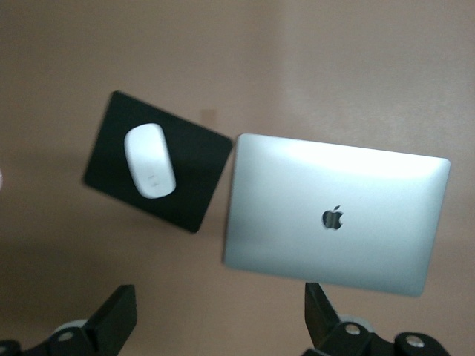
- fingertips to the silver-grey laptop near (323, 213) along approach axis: 26 centimetres.
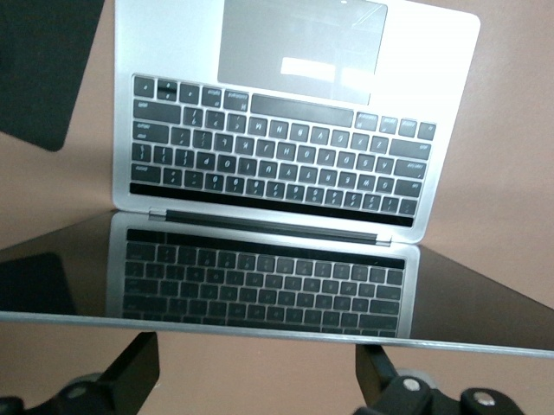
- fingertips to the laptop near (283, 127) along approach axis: 15 centimetres.
